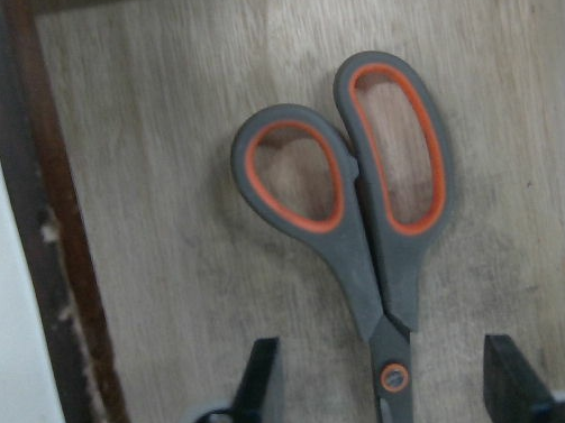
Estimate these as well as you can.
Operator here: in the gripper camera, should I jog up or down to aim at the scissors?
up

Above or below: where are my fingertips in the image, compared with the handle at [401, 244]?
below

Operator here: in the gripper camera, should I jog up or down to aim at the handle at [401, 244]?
up

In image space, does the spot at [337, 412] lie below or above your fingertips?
below

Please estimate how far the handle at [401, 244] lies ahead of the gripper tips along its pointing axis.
1.4in

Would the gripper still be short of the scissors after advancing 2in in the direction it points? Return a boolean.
false

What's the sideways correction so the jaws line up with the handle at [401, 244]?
right 0.4in

